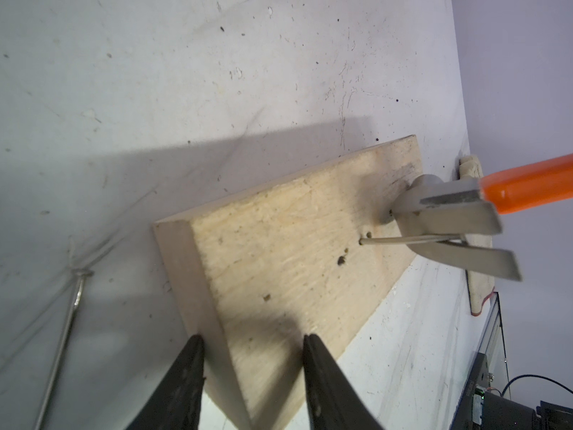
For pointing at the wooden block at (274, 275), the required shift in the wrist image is up.
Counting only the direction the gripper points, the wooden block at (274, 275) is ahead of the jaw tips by 0.3 inches.
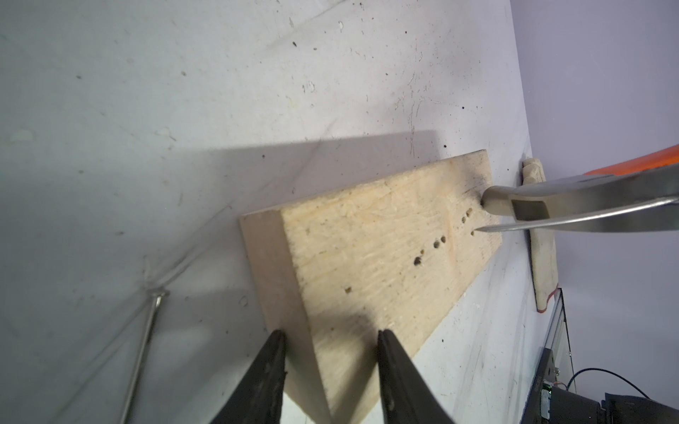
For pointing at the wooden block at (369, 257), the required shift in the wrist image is up.
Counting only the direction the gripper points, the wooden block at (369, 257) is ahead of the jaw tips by 0.6 inches.
